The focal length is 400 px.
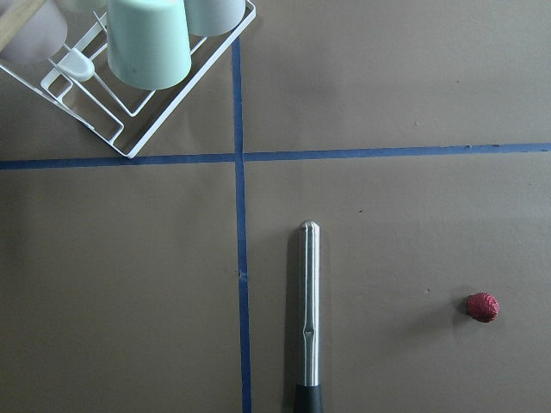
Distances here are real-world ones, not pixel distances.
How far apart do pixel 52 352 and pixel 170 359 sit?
12.8 cm

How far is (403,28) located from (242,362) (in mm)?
425

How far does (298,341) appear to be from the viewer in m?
0.438

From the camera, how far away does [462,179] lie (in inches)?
18.02

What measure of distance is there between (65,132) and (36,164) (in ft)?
0.158

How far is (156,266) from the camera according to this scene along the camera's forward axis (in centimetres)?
44.2

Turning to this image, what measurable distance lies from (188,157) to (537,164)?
401mm

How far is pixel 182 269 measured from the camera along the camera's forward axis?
1.452 ft

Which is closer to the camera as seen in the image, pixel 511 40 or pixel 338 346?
pixel 338 346

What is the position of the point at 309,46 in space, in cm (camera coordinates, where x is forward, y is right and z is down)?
(46.8, 3.9, -19.0)

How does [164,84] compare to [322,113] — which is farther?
[322,113]

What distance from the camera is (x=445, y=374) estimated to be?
0.439 meters

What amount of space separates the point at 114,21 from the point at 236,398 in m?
0.383

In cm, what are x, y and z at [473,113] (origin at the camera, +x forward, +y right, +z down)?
(46.5, 22.9, -11.1)

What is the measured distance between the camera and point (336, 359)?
0.437 m

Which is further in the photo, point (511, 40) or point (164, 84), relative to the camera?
point (511, 40)

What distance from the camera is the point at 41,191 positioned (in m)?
0.447

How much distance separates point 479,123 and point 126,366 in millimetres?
481

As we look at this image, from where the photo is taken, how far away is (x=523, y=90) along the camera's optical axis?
46.8 cm

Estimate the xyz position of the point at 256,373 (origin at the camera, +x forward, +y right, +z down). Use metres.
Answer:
(0.434, -0.021, 0.179)

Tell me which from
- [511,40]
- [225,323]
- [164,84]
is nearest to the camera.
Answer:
[164,84]

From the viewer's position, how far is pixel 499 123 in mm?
464

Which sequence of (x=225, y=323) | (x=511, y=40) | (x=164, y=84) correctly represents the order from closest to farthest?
(x=164, y=84) < (x=225, y=323) < (x=511, y=40)
